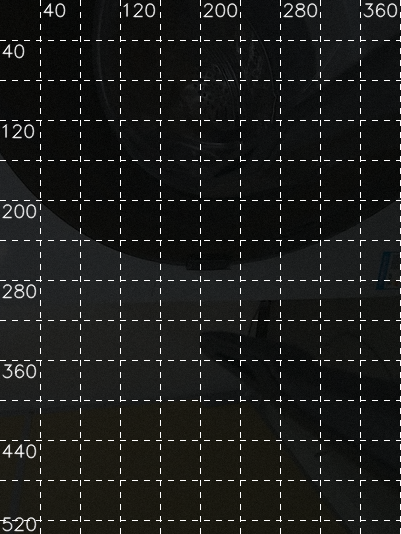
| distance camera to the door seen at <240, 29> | 46.6 cm |
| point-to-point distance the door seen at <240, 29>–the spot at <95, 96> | 24.3 cm |
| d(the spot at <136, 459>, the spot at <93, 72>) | 88.0 cm |
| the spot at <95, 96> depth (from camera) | 37.4 cm |
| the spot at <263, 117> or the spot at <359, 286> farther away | the spot at <359, 286> |
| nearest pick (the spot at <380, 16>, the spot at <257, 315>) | the spot at <380, 16> |
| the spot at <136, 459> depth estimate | 88.4 cm |
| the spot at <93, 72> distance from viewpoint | 36.8 cm |
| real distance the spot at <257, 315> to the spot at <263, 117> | 78.8 cm |
